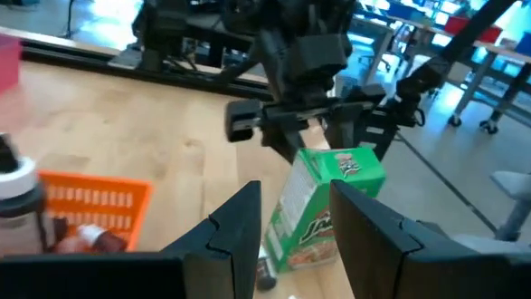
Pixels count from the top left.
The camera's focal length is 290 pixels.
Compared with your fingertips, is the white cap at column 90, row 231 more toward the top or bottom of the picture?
bottom
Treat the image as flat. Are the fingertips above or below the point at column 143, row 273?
above
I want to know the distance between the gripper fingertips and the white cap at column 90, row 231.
approx. 0.225 metres
